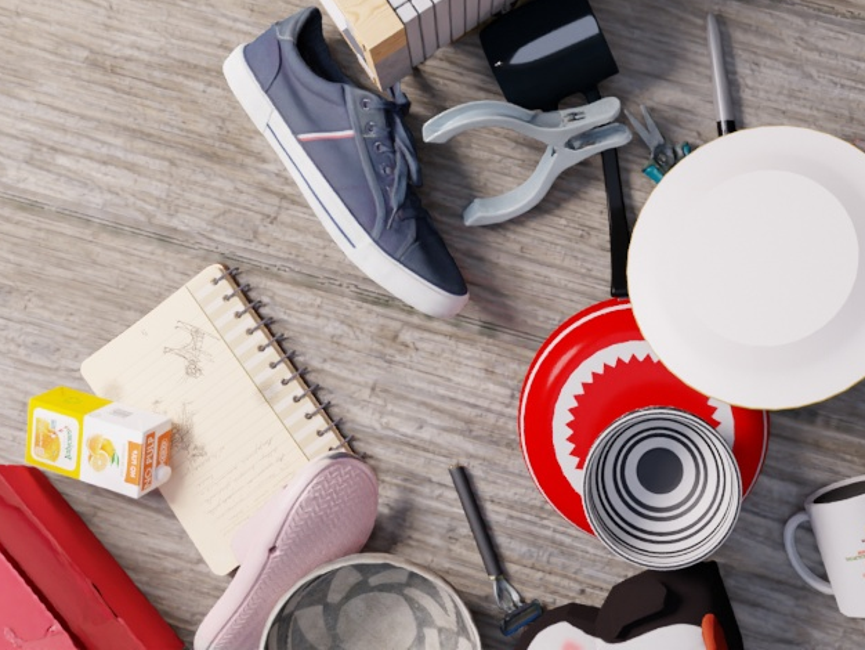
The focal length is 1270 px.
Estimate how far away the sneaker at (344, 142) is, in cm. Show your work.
Edge pixels: (271, 26), (463, 307)
True size across the line of sight ≈ 28.4 cm
Size in the image = √((463 − 271)² + (307 − 26)²) = 340 px
Depth = focal length × true size ÷ size in the image = 1270 × 28.4 ÷ 340 = 106.1 cm
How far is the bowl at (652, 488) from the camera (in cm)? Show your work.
Edge pixels: (581, 490), (743, 491)
True size across the line of sight ≈ 12.6 cm
Size in the image = √((743 − 581)² + (491 − 490)²) = 162 px
Depth = focal length × true size ÷ size in the image = 1270 × 12.6 ÷ 162 = 98.8 cm
